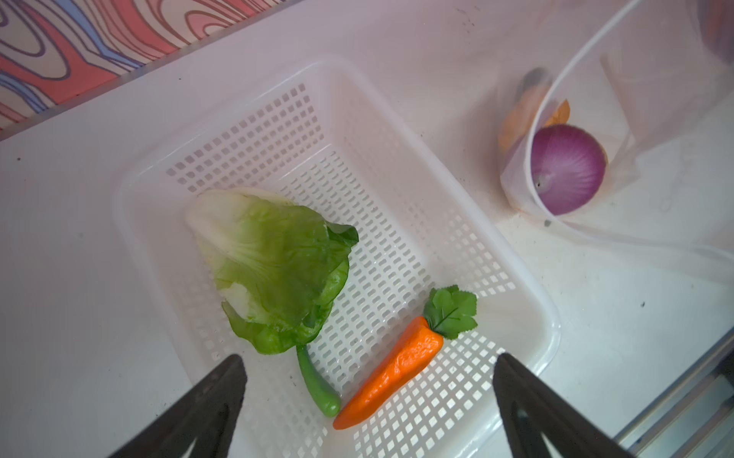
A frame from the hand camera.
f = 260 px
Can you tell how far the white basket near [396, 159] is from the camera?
278 millimetres.
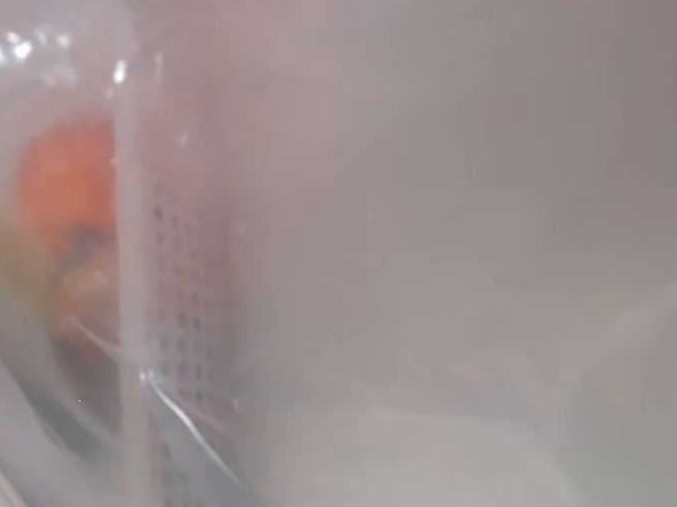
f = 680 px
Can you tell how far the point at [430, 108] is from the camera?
317 millimetres.
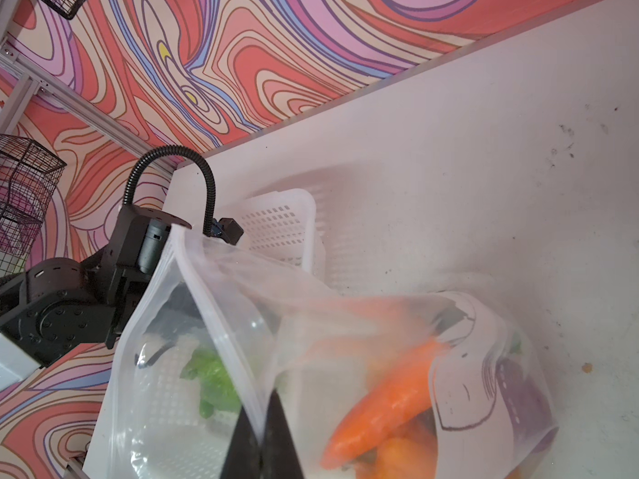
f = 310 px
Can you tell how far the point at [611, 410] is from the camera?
290 millimetres.
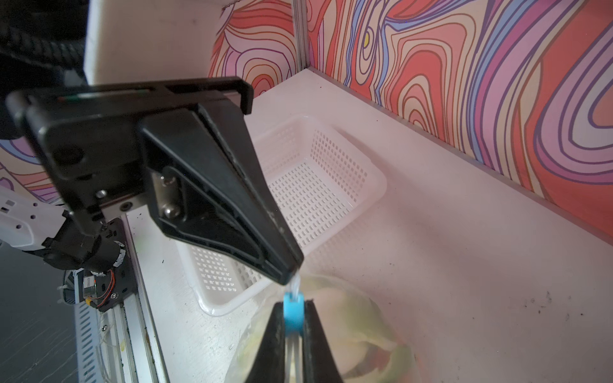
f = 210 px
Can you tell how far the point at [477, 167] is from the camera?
494 millimetres.
